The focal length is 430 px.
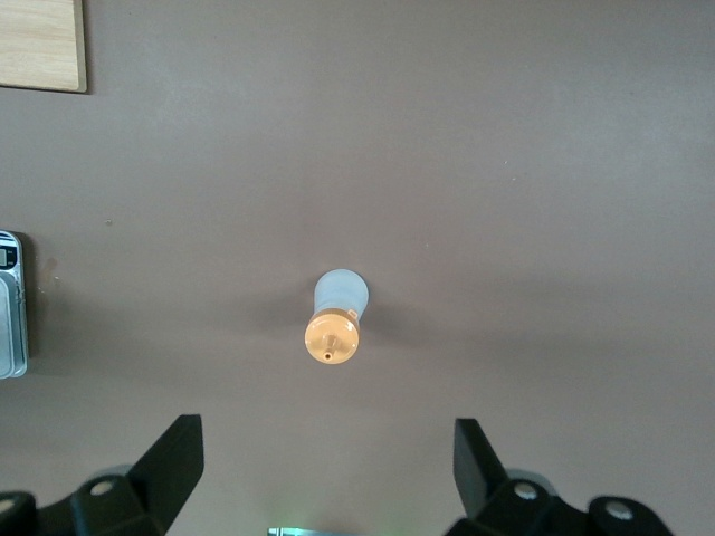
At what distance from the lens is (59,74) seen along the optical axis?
0.503m

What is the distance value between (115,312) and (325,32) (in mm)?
454

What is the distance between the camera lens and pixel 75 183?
0.548 metres

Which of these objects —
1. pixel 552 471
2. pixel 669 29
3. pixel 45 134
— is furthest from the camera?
pixel 552 471

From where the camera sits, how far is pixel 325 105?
0.521 m

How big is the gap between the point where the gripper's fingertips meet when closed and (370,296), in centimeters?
41.4

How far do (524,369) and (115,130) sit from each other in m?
0.618

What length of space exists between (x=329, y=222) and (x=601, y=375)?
0.431 metres

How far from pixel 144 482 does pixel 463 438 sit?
0.312 ft

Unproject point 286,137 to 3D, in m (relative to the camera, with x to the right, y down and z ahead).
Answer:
(-0.091, -0.162, 0.530)

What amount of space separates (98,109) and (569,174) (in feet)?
1.924

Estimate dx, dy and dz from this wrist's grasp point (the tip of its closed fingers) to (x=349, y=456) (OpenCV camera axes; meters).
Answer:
(-0.006, 0.214, 0.470)

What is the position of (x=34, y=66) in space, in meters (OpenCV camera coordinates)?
(-0.381, -0.238, 0.501)

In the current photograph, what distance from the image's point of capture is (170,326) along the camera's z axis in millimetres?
591

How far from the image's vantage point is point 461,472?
13.5cm

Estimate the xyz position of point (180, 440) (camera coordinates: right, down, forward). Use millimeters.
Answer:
(-56, 53, 133)

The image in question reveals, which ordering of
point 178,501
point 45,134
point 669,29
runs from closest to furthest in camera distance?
point 178,501 < point 669,29 < point 45,134

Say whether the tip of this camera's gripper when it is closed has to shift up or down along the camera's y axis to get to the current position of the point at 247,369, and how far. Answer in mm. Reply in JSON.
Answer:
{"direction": "down", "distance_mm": 79}

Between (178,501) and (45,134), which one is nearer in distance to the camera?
(178,501)

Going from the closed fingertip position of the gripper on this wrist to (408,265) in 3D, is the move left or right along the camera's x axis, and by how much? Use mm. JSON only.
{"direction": "right", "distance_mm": 73}

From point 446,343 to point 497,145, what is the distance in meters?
0.265

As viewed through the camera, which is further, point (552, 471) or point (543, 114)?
point (552, 471)

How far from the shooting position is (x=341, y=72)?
51.2cm

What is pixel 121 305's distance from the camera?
58.5 cm

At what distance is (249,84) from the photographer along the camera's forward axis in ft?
1.696

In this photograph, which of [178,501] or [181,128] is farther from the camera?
[181,128]

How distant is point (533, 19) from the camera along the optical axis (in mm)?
495
